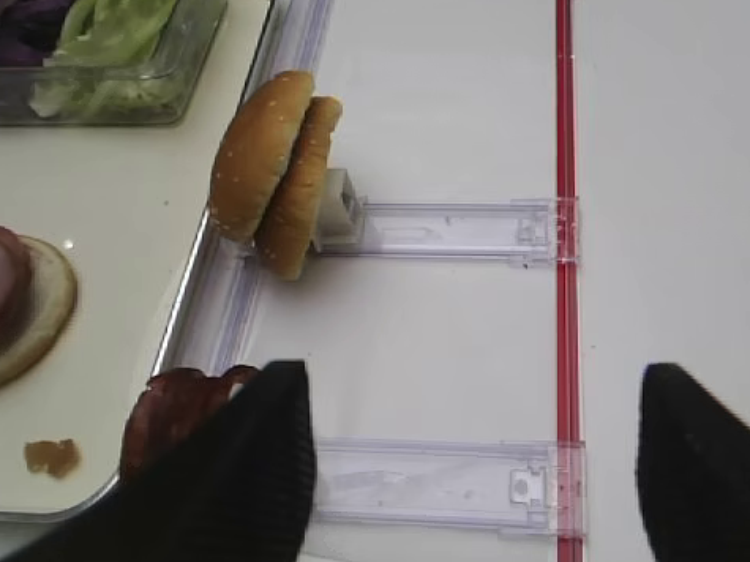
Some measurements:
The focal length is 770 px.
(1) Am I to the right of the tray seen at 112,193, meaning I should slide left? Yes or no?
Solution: yes
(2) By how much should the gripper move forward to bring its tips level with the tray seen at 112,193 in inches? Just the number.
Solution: 12.2
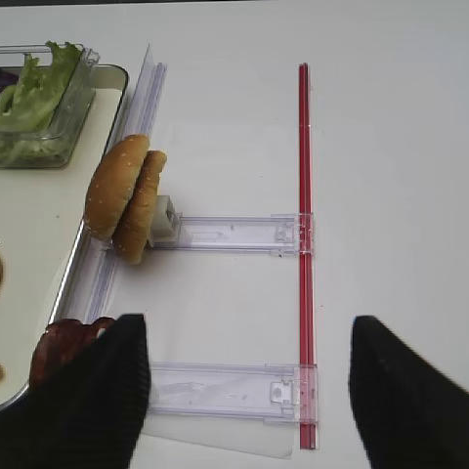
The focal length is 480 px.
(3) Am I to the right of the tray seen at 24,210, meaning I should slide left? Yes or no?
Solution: yes
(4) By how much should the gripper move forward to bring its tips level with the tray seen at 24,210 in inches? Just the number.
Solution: 12.2
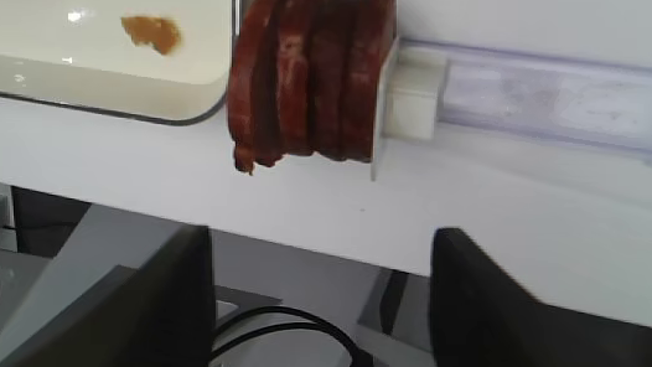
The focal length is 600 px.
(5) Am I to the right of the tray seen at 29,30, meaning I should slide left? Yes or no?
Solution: yes
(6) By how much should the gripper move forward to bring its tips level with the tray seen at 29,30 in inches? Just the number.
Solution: 6.8
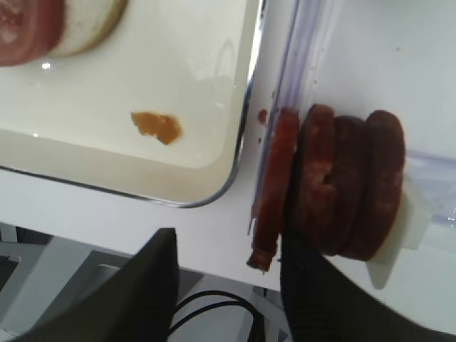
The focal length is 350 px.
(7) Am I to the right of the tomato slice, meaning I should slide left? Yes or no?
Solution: yes
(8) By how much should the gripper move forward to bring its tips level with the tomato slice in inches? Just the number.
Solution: 2.4
